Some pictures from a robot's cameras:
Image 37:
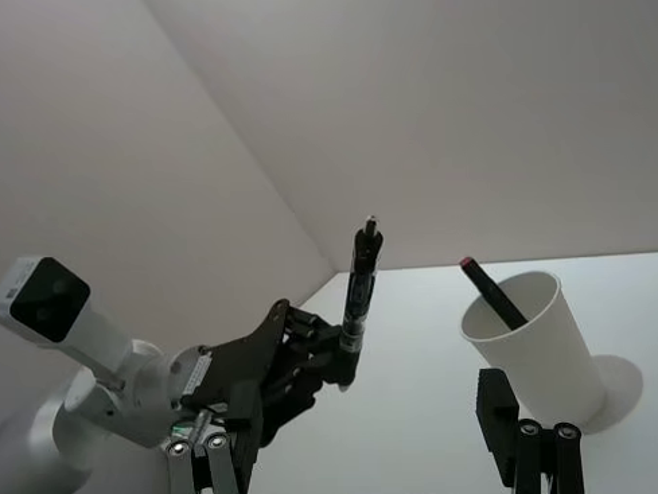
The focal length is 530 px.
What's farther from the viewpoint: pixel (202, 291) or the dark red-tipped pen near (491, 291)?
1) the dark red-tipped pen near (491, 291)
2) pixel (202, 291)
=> 2) pixel (202, 291)
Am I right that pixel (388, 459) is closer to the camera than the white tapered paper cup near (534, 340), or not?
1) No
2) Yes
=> 1) No
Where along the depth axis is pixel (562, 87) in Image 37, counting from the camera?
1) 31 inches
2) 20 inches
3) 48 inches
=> 2) 20 inches
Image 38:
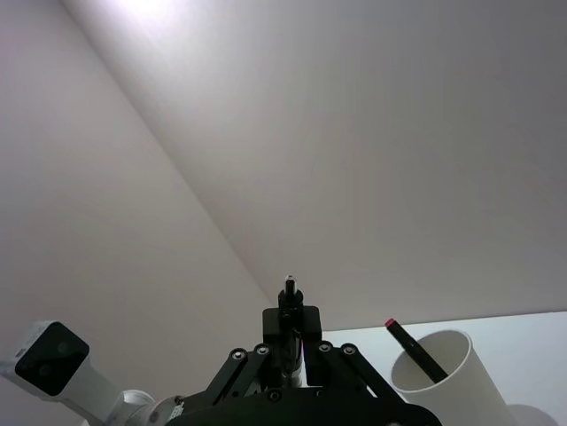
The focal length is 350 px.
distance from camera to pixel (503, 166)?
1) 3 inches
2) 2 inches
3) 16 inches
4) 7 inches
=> 3) 16 inches
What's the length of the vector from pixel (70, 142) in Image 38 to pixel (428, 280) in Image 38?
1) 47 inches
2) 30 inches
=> 2) 30 inches
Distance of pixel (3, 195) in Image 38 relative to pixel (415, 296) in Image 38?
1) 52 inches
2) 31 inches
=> 2) 31 inches
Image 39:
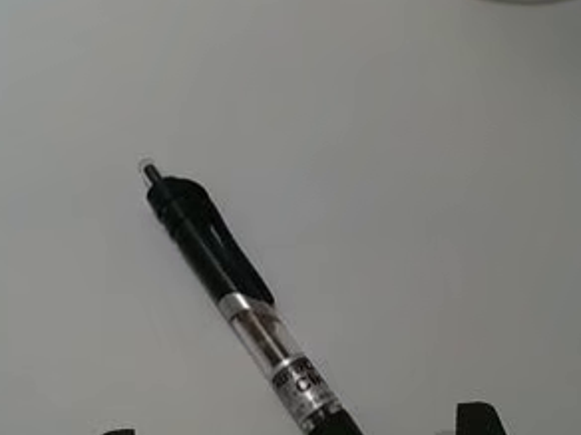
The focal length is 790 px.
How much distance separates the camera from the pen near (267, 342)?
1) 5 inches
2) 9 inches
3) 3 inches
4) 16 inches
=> 2) 9 inches
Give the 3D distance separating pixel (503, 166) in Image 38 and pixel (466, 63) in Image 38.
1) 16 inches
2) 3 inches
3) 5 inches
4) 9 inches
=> 3) 5 inches
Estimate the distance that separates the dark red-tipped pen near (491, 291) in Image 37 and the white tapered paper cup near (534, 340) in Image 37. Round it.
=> 2 inches
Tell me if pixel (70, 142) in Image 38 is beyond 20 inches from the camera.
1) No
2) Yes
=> 2) Yes
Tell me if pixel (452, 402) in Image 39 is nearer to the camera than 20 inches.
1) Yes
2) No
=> 1) Yes
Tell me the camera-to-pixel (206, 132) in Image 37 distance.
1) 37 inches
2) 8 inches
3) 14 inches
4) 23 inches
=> 1) 37 inches
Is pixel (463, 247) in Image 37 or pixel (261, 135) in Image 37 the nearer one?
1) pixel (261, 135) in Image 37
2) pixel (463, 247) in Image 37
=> 2) pixel (463, 247) in Image 37
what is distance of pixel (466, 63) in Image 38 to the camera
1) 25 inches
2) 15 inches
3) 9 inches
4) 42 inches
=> 2) 15 inches
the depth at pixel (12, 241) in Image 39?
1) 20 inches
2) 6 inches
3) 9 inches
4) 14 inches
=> 3) 9 inches
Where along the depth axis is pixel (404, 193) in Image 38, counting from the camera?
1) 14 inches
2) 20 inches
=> 2) 20 inches
